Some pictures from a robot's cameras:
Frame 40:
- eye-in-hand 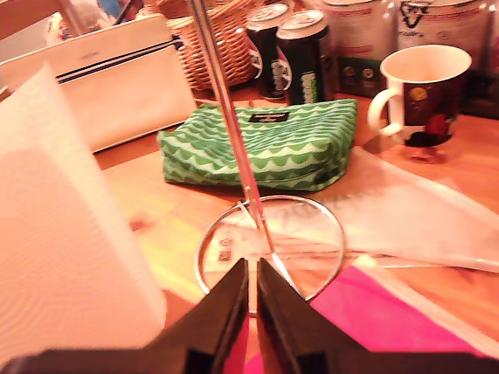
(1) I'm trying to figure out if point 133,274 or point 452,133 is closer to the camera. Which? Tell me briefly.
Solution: Looks like point 133,274.
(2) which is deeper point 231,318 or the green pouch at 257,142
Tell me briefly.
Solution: Probably the green pouch at 257,142.
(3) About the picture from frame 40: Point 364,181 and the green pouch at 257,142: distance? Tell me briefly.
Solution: Around 12.5 cm.
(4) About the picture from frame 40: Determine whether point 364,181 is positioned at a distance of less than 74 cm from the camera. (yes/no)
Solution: Yes.
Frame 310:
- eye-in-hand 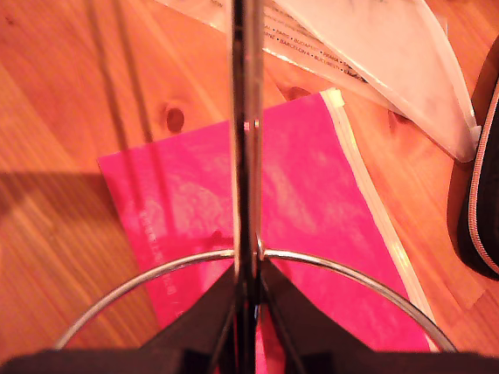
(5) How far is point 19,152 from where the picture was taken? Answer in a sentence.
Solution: I'd estimate 22.2 cm.
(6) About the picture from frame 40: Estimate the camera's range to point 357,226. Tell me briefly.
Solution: Close to 36.1 cm.
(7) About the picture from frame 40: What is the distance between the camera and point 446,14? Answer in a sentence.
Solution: Point 446,14 sits about 40.9 cm away.
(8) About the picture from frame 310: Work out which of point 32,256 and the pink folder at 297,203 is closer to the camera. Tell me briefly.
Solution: Point 32,256.
